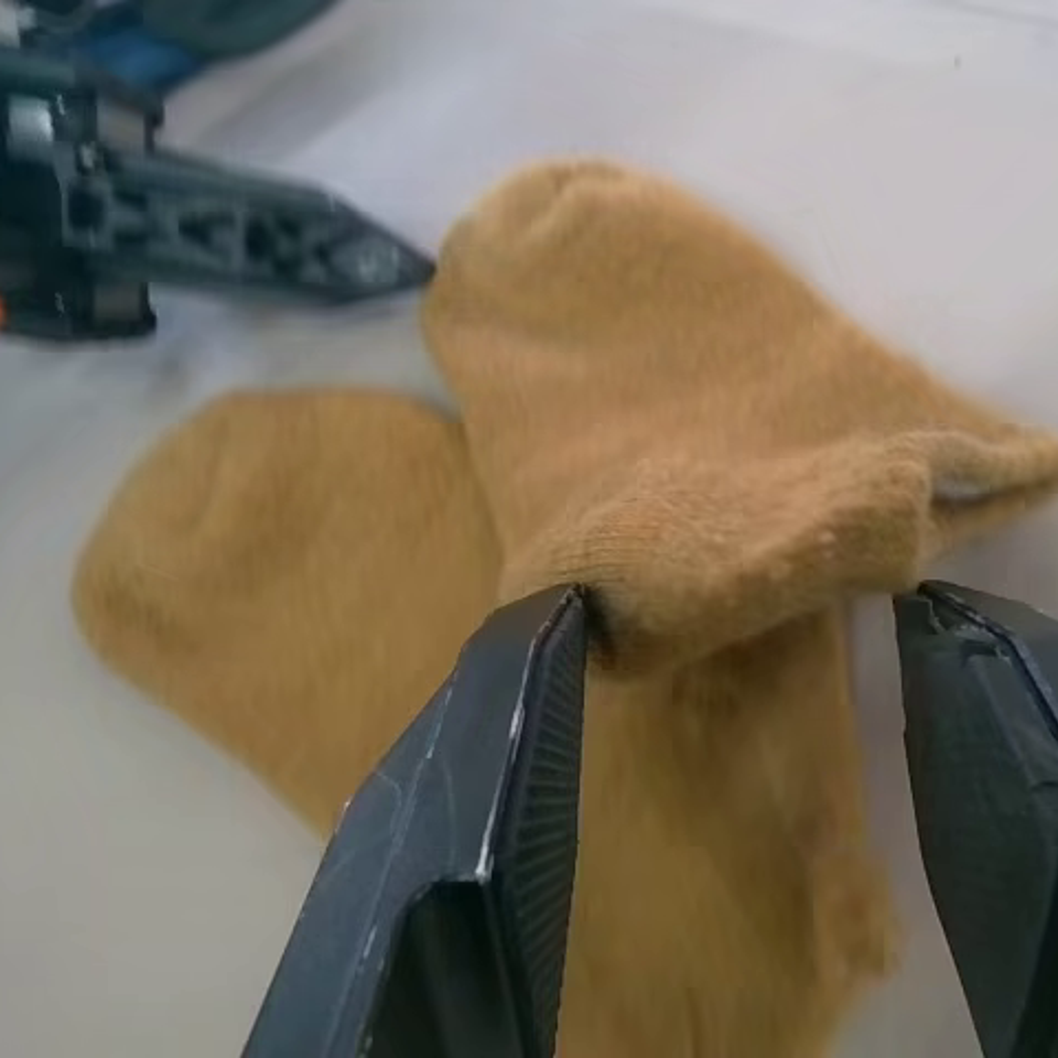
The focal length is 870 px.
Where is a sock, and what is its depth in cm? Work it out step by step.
Location: (287, 567)
Opposite edges: (180, 715), (418, 405)
Apparent size = sqrt((418 - 180)**2 + (715 - 405)**2) = 391 px
Actual size ~ 7.1 cm
Depth = focal length * actual size / apparent size = 870 * 7.1 / 391 = 15.8 cm
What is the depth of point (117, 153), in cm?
18.3
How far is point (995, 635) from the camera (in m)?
0.076
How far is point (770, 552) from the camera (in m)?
0.086
